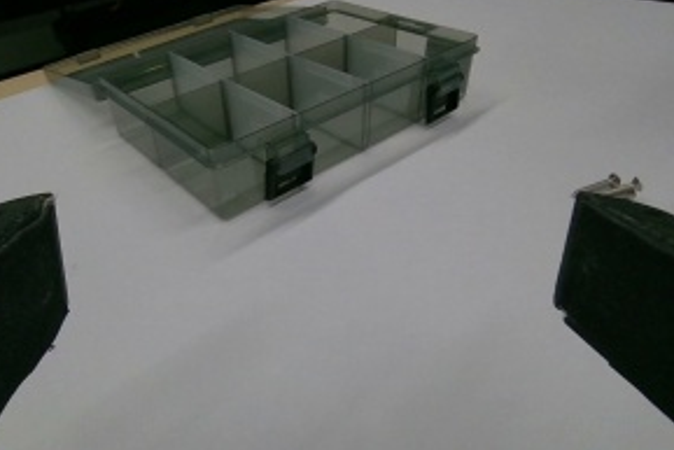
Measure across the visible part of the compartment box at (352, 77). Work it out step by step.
Physical size ≈ 21.3 cm
Endpoints: (132, 142), (474, 42)
Apparent size = sqrt((474 - 132)^2 + (142 - 42)^2) = 356 px
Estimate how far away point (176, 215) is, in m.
0.253
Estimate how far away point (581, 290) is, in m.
0.078
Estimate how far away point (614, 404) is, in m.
0.159
